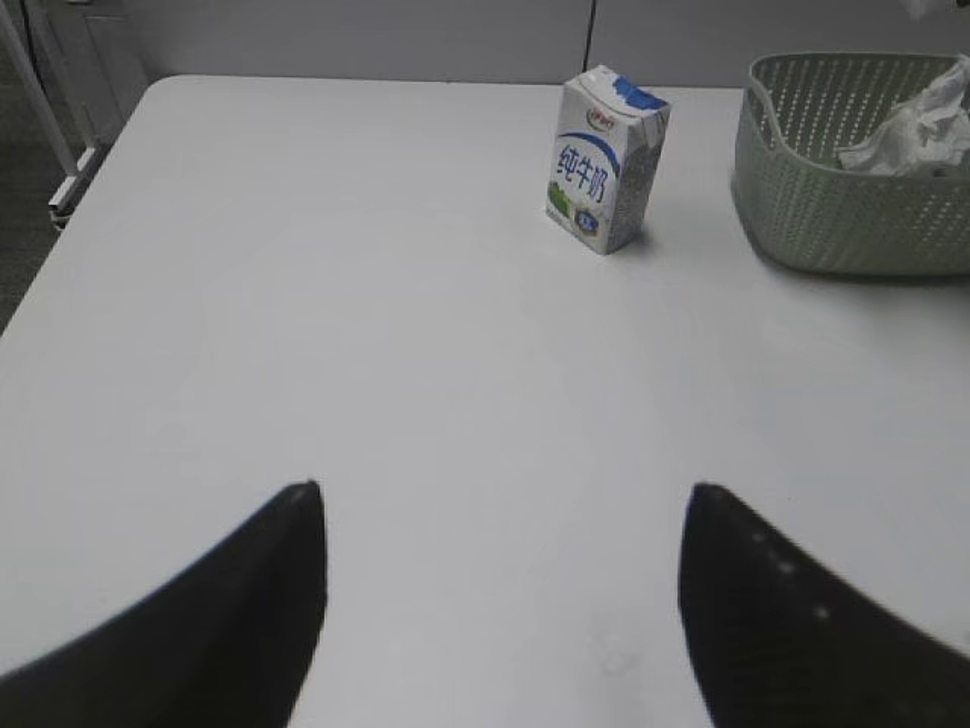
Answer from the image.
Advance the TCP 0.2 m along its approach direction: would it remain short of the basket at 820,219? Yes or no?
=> Yes
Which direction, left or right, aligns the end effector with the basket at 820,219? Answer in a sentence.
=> Measured against the claw, the basket at 820,219 lies right.
